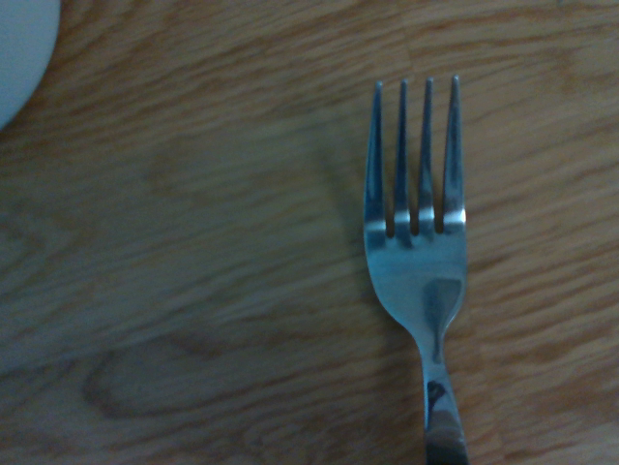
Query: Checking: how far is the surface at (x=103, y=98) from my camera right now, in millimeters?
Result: 174 mm
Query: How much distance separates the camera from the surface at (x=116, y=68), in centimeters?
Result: 17.5 cm
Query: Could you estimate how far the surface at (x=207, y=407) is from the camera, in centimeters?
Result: 16.0 cm
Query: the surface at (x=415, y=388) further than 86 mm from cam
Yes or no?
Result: yes
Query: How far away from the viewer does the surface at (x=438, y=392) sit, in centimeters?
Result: 14.6 cm
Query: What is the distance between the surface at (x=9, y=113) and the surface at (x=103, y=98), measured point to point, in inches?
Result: 1.1 in
